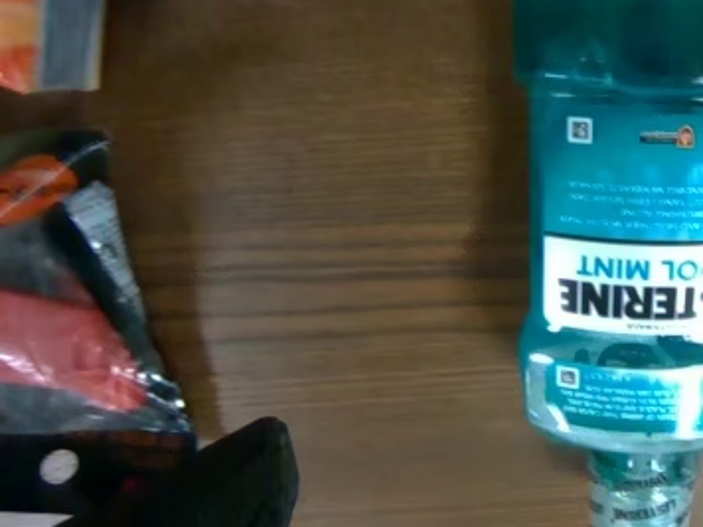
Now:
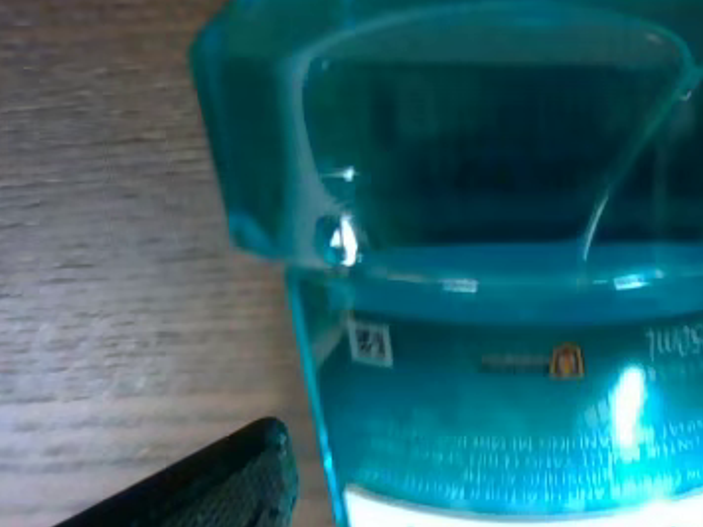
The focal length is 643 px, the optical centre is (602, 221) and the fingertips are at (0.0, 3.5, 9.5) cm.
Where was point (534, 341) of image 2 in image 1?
[670, 123]
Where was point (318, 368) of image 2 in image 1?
[544, 153]
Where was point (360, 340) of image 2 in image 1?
[574, 128]
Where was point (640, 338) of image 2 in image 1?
out of view
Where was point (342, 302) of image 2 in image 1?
[569, 106]
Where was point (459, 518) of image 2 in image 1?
[614, 244]
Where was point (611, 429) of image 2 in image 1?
out of view
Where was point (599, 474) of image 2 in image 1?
[697, 213]
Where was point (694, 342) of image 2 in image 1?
out of view
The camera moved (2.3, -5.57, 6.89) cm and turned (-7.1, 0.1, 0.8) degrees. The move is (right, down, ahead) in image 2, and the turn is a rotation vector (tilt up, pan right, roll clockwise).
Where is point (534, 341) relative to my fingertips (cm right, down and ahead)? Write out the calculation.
Match in image 1: (670, 123)
Lens distortion: small
With the camera's turn undone = (670, 123) rotated by (7.1, -0.1, -0.8) degrees = (669, 39)
Parallax in y = 39 - 341 = -302 px
Pixels from centre = 39 - 221 = -182 px
Depth = (focal length × move down - pixels from centre × move ahead) / parallax = (643 × (-5.57) - (-182) × 6.89) / (-302) = (-3581.51 - (-1253.98)) / (-302) = -2327.53 / (-302) = 7.7 cm
Right of the camera = (x - centre x) × depth / focal length = (534 - 602) × 7.7 / 643 = -0.8 cm
Down from the camera = (y - centre y) × depth / focal length = (341 - 221) × 7.7 / 643 = 1.4 cm
From the fingertips = (right, down, depth) - fingertips = (-0.8, 1.4, 7.7) - (0.0, 3.5, 9.5) = (-0.8, -2.1, -1.8) cm
Would closing now pinch that exact spot? no
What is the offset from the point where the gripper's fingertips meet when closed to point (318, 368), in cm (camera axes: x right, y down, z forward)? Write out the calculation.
Match in image 1: (544, 153)
Lens distortion: small
With the camera's turn undone = (544, 153) rotated by (7.1, -0.1, -0.8) degrees = (540, 72)
Parallax in y = 72 - 368 = -296 px
Pixels from centre = 72 - 221 = -149 px
Depth = (focal length × move down - pixels from centre × move ahead) / parallax = (643 × (-5.57) - (-149) × 6.89) / (-296) = (-3581.51 - (-1026.61)) / (-296) = -2554.9 / (-296) = 8.6 cm
Right of the camera = (x - centre x) × depth / focal length = (318 - 602) × 8.6 / 643 = -3.8 cm
Down from the camera = (y - centre y) × depth / focal length = (368 - 221) × 8.6 / 643 = 2.0 cm
From the fingertips = (right, down, depth) - fingertips = (-3.8, 2.0, 8.6) - (0.0, 3.5, 9.5) = (-3.8, -1.5, -0.9) cm
Would closing now pinch that exact spot? maybe
